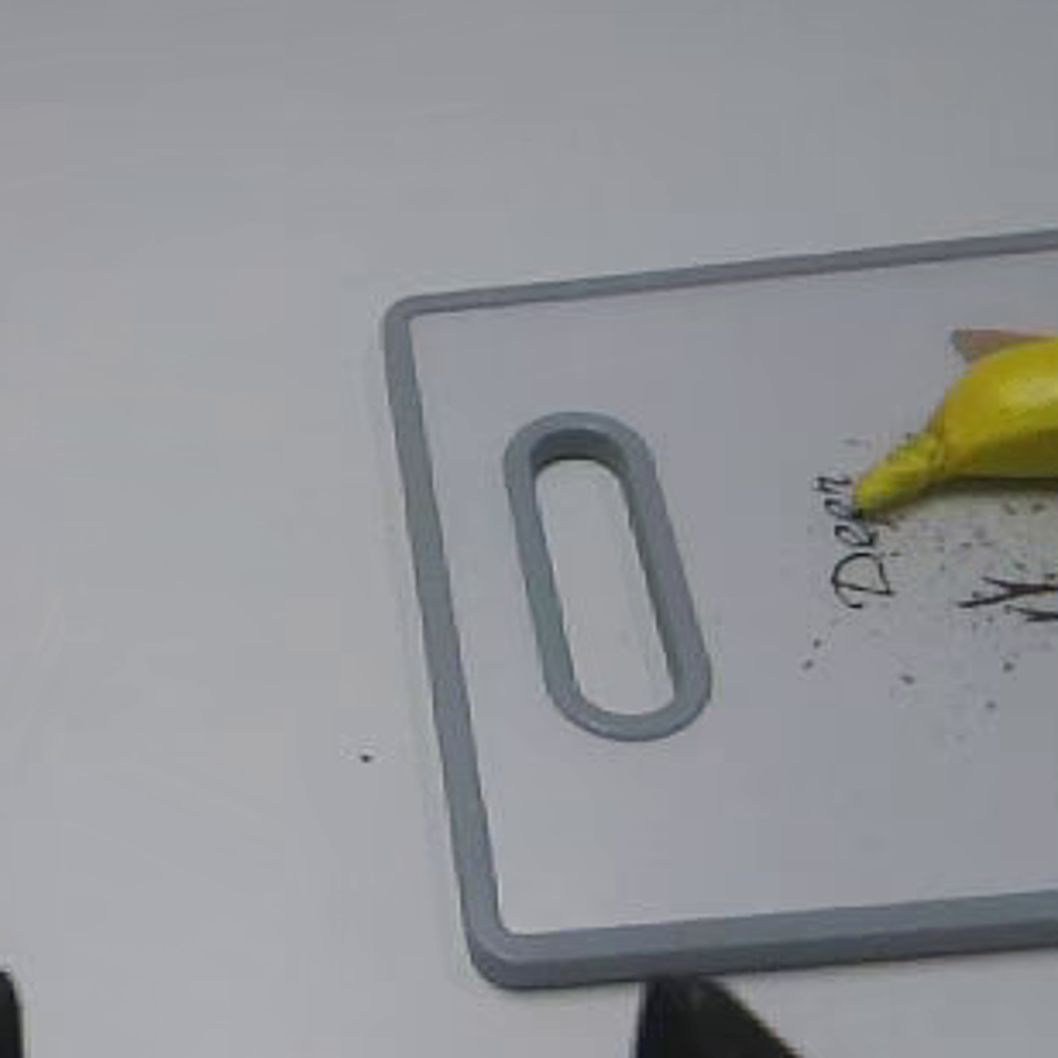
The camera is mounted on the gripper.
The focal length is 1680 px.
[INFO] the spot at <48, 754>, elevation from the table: 0 millimeters
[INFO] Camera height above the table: 338 millimeters
